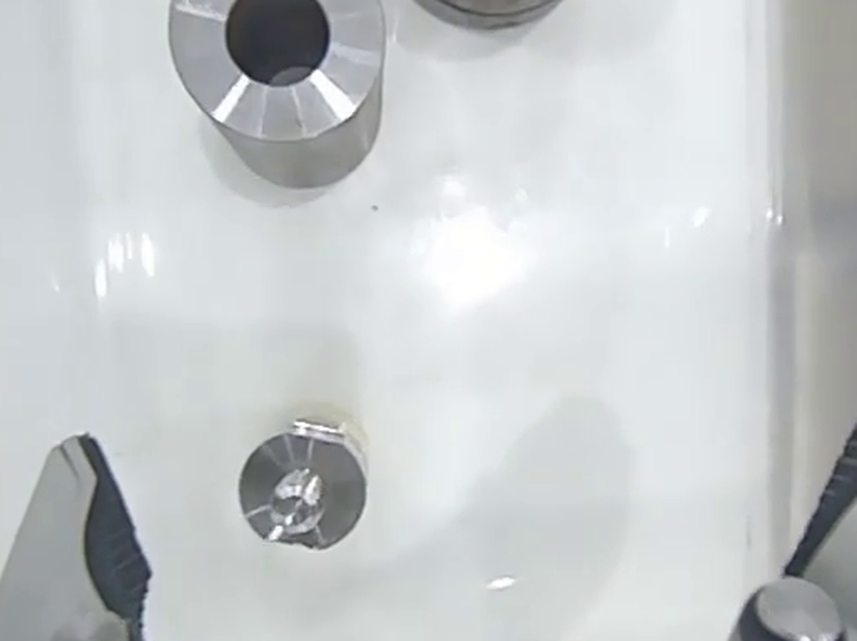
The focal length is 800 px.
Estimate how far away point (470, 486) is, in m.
0.204
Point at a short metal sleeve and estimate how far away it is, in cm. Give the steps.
Position in the image: (278, 57)
Edge pixels: (172, 55), (383, 55)
Span in the image = 383 - 172 = 211 px
True span ~ 3.7 cm
Distance from the camera = focal length * true span / span in the image = 800 * 3.7 / 211 = 14.0 cm
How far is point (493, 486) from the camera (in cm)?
20.5
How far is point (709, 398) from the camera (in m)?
0.208
